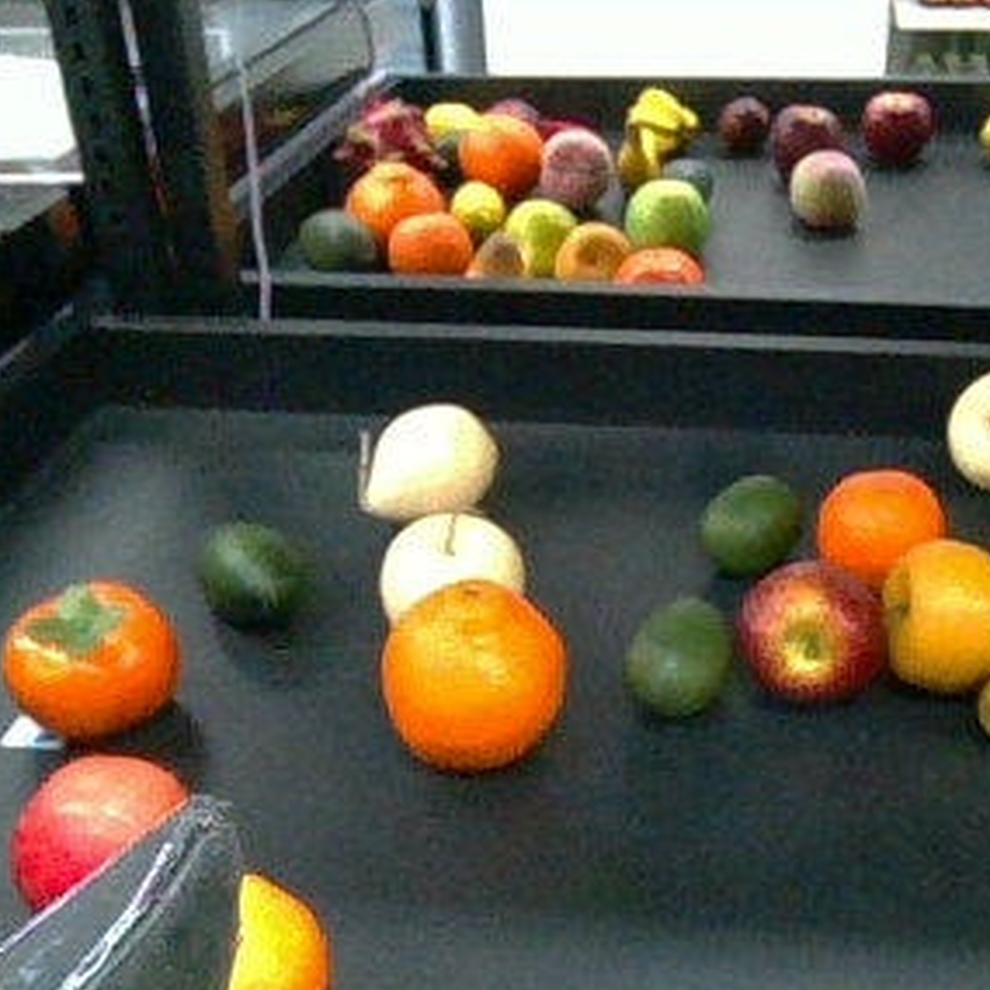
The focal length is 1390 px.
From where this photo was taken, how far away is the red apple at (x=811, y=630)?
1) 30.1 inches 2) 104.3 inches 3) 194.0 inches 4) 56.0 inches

1

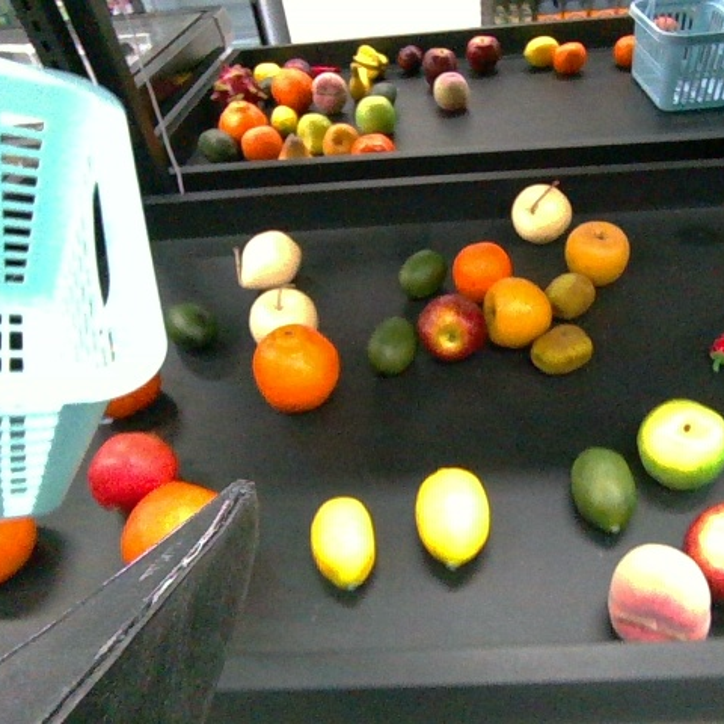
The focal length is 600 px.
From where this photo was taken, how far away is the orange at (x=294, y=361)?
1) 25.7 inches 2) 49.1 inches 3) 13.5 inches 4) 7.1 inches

1

